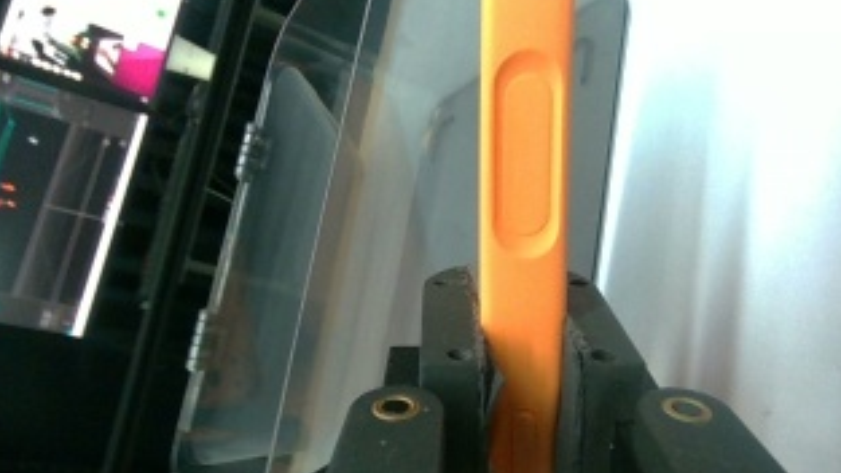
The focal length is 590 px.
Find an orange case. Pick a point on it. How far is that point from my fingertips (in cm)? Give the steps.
Where the fingertips would meet: pixel (503, 318), depth ~ 11.4 cm
Orange case: pixel (511, 288), depth ~ 8.6 cm
Forward = object depth - fingertip depth = 8.6 - 11.4 = -2.8 cm
Right of the fingertips ~ -0.1 cm
Down from the fingertips ~ -0.6 cm
Total distance = sqrt(forward**2 + right**2 + down**2) = sqrt((-2.8)**2 + (-0.1)**2 + (-0.6)**2) = 2.9 cm
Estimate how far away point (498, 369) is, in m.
0.086
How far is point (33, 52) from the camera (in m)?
1.325
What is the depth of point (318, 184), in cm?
33.5
